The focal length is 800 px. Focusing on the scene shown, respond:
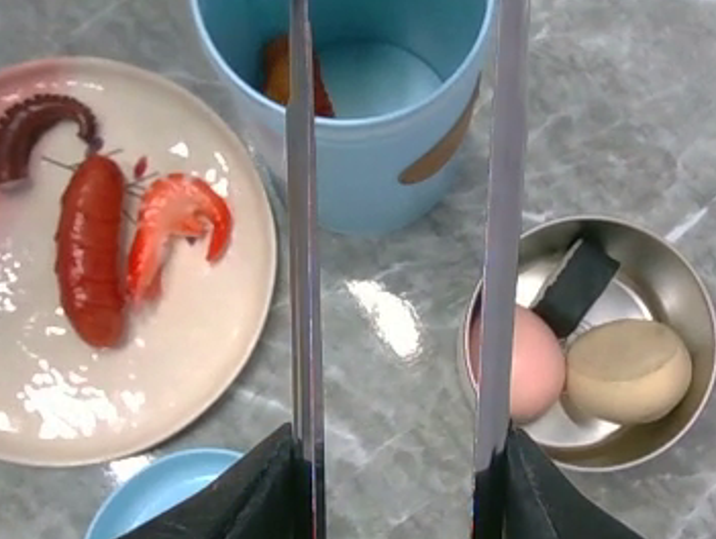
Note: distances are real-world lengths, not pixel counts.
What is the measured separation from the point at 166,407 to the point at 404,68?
0.211 m

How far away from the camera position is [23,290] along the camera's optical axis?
42.4 centimetres

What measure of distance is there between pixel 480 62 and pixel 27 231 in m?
0.259

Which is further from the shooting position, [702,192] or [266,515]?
[702,192]

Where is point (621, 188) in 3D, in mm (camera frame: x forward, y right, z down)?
(427, 142, -43)

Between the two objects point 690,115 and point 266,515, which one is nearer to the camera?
point 266,515

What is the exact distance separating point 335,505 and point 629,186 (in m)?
0.229

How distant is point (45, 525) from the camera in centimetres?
40.9

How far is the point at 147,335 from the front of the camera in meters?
0.416

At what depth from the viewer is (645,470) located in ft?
1.304

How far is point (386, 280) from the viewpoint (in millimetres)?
424

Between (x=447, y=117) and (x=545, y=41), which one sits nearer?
(x=447, y=117)

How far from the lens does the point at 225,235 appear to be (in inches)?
16.49

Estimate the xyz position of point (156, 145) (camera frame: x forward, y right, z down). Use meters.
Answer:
(0.435, -0.104, -0.063)

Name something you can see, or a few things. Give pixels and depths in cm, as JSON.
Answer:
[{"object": "shrimp", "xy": [176, 211], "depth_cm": 41.7}, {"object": "sausage", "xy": [90, 248], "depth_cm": 40.0}, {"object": "tentacle", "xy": [37, 131], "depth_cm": 43.7}, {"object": "egg", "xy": [625, 370], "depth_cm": 35.5}, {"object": "steel bowl", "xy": [639, 456], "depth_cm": 33.9}]

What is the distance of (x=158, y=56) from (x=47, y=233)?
11.2cm

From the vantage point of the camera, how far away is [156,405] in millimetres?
407

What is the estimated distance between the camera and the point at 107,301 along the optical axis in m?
0.398
